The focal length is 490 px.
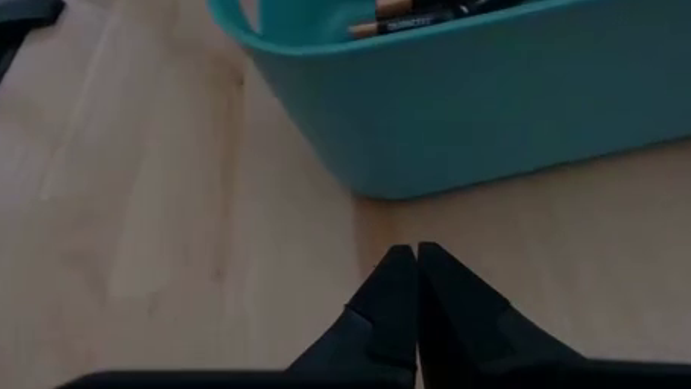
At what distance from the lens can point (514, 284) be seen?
14.9 cm

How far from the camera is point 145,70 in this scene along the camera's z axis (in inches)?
10.10

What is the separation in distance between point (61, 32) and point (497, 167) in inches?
10.90

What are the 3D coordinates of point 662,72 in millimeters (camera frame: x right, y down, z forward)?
(85, -33, 129)

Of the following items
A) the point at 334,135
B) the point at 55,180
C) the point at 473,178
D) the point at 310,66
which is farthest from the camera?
the point at 55,180

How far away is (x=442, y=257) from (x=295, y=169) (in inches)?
4.23

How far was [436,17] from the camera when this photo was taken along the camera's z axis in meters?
0.22

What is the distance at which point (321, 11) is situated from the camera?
23.3 cm

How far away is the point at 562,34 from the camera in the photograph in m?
0.11

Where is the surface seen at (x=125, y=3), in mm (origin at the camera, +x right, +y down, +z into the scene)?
(-136, -117, 303)

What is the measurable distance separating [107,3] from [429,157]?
0.851ft

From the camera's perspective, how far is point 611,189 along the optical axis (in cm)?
16.0

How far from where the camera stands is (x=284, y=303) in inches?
6.40

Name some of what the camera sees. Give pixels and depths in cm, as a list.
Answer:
- teal rectangular plastic bin (549, 72): 12.4 cm
- pale wooden tabletop (155, 224): 19.4 cm

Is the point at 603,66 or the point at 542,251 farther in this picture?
the point at 542,251

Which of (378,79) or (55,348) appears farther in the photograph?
(55,348)

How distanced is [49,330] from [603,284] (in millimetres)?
183

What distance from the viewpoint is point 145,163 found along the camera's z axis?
21.5 cm
